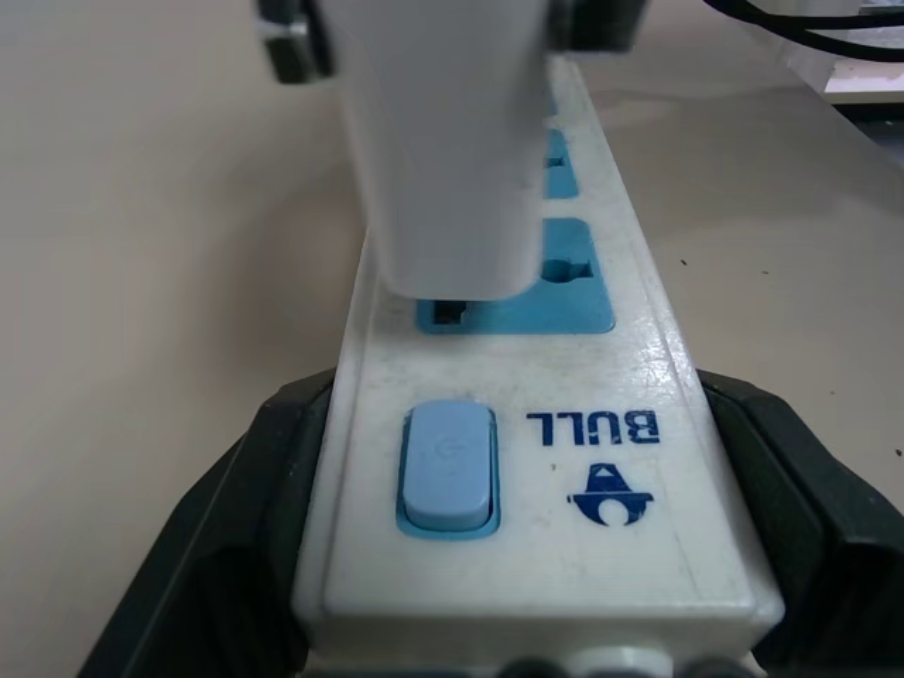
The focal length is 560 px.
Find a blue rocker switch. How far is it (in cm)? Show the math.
Location: (448, 468)
Edges: (448, 400), (448, 538)
Size in the image = 538 - 400 = 138 px
Real size ~ 1.8 cm
Distance from the camera = focal length * real size / size in the image = 560 * 1.8 / 138 = 7.3 cm
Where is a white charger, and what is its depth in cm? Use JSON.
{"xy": [445, 143], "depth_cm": 6.3}
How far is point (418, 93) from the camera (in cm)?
6.1
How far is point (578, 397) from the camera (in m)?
0.080
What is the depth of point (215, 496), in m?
0.065
